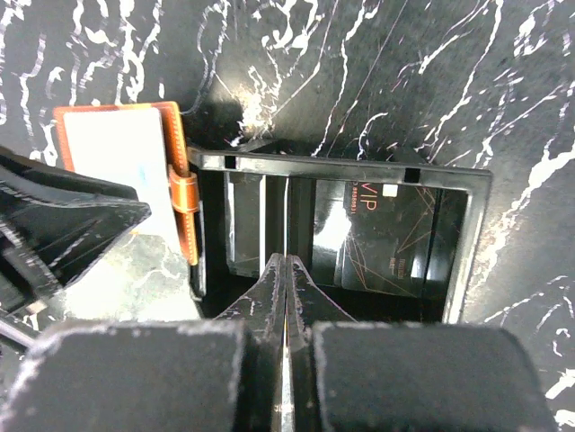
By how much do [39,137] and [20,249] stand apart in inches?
6.19

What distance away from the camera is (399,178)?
0.525 ft

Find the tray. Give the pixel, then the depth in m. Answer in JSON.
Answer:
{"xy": [341, 168], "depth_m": 0.166}

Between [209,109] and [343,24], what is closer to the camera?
[343,24]

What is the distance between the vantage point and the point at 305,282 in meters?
0.109

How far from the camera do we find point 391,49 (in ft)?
0.711

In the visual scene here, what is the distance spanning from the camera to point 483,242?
9.45 inches

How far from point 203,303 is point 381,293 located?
0.407ft

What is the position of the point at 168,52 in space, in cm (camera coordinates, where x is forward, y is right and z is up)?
(24.8, -8.7, 11.9)

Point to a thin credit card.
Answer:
(287,225)

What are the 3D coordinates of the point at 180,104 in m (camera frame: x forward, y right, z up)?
(0.258, -0.082, 0.085)

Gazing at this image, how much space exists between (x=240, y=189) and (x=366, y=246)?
10.3cm

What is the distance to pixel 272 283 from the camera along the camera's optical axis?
0.360 ft

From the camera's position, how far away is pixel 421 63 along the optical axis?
0.215 meters

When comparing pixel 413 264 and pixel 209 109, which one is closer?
pixel 413 264

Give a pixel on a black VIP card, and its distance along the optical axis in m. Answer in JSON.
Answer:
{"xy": [386, 238], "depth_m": 0.233}

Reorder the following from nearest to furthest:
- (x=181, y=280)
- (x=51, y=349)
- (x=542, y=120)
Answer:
(x=51, y=349)
(x=542, y=120)
(x=181, y=280)

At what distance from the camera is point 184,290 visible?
0.310 m

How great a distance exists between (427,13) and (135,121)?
0.650 ft

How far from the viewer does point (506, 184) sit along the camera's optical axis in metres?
0.226
